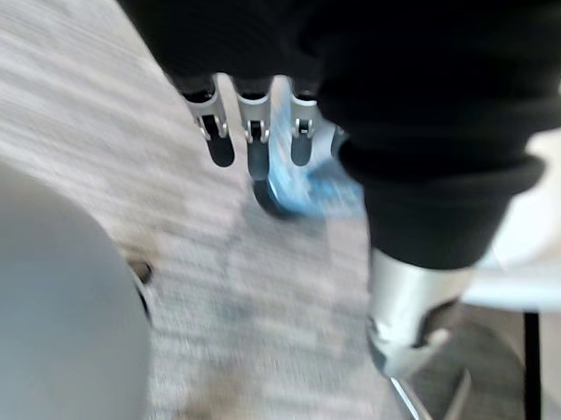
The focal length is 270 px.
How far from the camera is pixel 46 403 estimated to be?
130 millimetres

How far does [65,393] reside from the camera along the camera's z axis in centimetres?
13.8

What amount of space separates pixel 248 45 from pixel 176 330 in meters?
0.589

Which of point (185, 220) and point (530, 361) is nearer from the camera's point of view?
point (185, 220)

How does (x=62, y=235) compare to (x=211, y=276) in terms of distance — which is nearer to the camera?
(x=62, y=235)

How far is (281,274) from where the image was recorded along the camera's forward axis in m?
0.654

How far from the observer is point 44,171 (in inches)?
20.43

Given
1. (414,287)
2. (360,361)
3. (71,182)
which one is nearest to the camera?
(414,287)

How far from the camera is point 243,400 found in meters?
0.562

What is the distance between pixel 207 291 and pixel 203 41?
573 millimetres

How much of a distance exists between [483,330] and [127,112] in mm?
1228

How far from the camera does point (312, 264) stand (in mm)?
691

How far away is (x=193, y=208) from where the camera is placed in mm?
606

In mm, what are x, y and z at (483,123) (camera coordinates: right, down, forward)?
(34, -15, 45)

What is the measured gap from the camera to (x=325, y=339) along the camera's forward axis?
26.04 inches

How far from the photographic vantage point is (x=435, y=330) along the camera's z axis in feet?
0.242

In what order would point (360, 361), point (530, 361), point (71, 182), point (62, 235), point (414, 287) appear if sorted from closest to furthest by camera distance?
1. point (414, 287)
2. point (62, 235)
3. point (71, 182)
4. point (360, 361)
5. point (530, 361)

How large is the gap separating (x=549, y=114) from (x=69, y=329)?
0.209 metres

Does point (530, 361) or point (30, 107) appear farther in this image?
point (530, 361)

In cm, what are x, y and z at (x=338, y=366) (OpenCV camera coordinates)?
(14.7, 39.3, 65.9)

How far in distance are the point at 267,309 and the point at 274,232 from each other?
7.24 inches

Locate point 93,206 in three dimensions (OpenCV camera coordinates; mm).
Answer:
(-361, -5, 535)

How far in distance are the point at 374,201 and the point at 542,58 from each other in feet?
0.115
